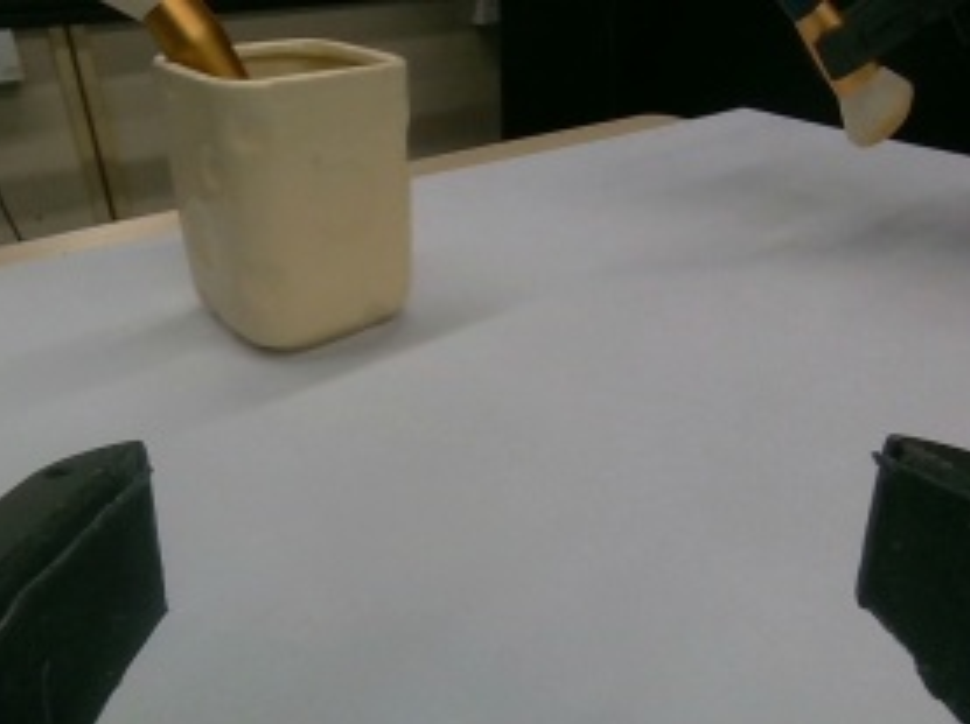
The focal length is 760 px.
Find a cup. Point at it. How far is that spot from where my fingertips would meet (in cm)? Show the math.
Where the fingertips would meet: pixel (499, 470), depth ≈ 11.4 cm
Cup: pixel (292, 190), depth ≈ 27.9 cm
Forward = object depth - fingertip depth = 27.9 - 11.4 = 16.5 cm
Right of the fingertips ≈ -6.2 cm
Down from the fingertips ≈ -9.2 cm
Total distance = √(forward² + right² + down²) = √(16.5² + (-6.2)² + (-9.2)²) = 19.9 cm
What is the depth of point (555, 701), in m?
0.182
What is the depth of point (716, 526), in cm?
23.2
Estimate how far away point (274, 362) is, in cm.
31.5
